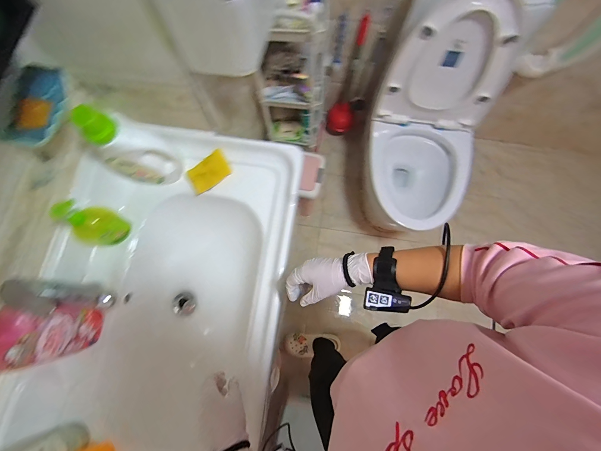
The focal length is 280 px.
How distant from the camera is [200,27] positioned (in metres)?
0.43

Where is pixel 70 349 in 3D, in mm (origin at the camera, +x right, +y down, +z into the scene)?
(-442, 238, 525)

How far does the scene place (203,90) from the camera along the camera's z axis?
1.876 ft

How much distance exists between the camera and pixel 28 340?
0.43 m

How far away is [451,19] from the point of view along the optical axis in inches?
32.66

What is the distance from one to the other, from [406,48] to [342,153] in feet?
2.10

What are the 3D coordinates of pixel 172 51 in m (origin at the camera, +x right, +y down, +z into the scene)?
(-0.213, -0.288, 0.466)

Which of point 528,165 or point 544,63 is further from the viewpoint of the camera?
point 528,165

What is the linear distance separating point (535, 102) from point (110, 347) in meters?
1.78

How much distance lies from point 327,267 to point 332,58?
3.436 feet

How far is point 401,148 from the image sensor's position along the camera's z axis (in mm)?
1234

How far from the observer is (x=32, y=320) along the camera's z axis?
45.0 cm

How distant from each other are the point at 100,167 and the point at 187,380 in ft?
1.84

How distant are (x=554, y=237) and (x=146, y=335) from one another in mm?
1833

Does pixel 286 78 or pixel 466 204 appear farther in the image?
pixel 466 204

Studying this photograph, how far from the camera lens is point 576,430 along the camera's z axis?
0.567 ft

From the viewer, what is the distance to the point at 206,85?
60.0 cm

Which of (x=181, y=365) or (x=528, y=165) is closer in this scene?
(x=181, y=365)

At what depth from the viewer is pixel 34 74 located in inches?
18.77

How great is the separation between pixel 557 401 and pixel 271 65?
1.02 m

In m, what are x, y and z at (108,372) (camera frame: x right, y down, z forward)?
(-0.413, 0.316, 0.590)

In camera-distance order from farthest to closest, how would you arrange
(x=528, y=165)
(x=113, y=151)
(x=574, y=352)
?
(x=528, y=165) → (x=113, y=151) → (x=574, y=352)

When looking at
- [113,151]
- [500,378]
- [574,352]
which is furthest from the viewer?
[113,151]
